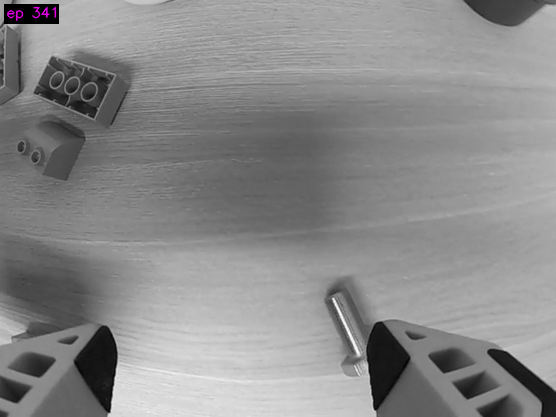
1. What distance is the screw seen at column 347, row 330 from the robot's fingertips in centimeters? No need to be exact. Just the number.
10
